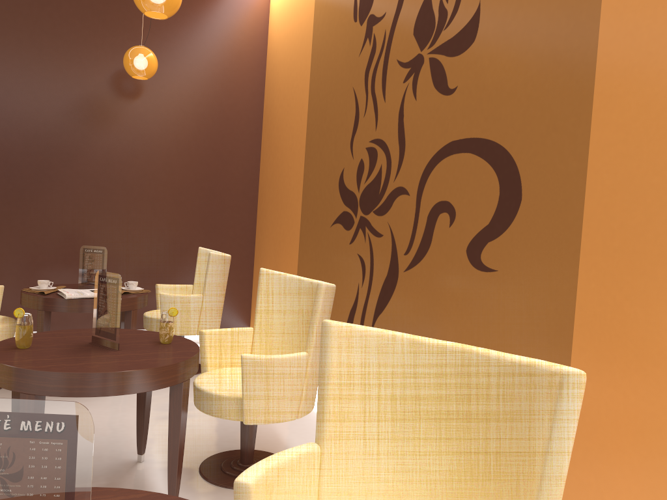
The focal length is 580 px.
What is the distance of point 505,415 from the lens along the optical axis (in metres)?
1.45

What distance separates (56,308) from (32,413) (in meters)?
3.39

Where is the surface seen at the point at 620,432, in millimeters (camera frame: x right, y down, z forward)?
(900, 573, 1811)

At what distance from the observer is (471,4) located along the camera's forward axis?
268 cm

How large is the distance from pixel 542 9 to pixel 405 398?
5.24 feet

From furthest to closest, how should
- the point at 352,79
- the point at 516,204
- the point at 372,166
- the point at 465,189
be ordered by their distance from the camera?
the point at 352,79
the point at 372,166
the point at 465,189
the point at 516,204

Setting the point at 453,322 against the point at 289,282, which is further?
the point at 289,282

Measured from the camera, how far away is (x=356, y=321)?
3712 millimetres

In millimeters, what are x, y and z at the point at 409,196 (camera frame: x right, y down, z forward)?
(413, -293, 3146)

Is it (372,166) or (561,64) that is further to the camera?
(372,166)

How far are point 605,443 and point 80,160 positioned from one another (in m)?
5.17

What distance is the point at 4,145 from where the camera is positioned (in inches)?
206

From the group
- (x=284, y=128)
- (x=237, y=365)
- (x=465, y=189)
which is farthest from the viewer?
(x=284, y=128)

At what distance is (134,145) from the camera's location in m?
5.75

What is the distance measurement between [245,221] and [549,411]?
205 inches

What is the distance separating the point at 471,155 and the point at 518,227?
0.48 m

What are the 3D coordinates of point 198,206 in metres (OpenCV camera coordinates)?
(-1.41, -0.46, 6.04)

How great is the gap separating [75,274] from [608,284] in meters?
5.04

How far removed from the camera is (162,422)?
3.59 meters

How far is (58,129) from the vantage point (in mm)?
5444

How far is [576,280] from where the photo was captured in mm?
2011

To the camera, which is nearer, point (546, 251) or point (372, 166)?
point (546, 251)

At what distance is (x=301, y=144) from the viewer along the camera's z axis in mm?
4957
